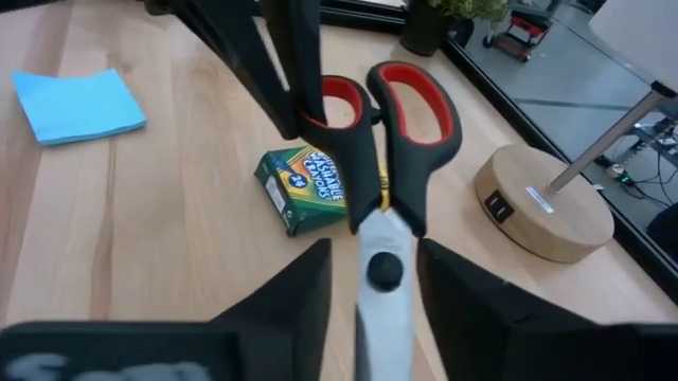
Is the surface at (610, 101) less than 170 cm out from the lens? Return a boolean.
False
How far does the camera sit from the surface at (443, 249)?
9.7 cm
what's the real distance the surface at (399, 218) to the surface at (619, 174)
295.5 cm
